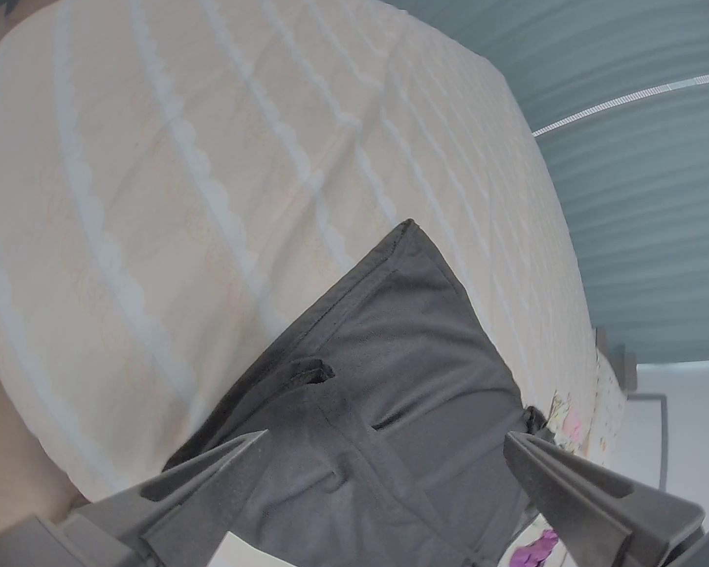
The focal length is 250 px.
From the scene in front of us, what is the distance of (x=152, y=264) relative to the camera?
5.31 inches

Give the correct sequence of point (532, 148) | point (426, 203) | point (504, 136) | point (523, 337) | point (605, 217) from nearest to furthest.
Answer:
point (426, 203) → point (523, 337) → point (504, 136) → point (532, 148) → point (605, 217)

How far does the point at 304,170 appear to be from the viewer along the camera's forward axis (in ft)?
0.678

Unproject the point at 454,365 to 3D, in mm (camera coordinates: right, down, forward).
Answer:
(109, 89, 255)

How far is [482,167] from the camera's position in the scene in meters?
0.416

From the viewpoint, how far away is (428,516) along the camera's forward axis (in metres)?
0.197

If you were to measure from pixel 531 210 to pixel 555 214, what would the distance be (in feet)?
1.282

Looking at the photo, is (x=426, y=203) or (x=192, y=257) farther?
(x=426, y=203)

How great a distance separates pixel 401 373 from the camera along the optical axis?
0.700 feet

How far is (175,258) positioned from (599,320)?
2.096 m

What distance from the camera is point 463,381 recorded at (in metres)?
0.259

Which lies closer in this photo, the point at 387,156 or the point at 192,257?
the point at 192,257

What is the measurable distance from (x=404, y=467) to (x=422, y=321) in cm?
14.1

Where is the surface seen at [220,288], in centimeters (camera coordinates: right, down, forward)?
(-8.6, 0.1, 15.7)

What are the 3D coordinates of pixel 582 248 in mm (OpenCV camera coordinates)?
(1325, -251, 1158)

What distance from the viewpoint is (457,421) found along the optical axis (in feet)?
0.811

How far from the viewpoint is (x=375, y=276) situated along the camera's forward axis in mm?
221

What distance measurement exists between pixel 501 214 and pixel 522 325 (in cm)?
21.1

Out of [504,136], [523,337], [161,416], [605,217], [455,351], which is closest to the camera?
[161,416]

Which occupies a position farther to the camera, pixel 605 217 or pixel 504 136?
pixel 605 217

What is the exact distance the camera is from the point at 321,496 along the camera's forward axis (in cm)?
14.9

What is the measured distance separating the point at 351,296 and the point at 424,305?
3.18 inches

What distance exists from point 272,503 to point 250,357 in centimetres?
10.2
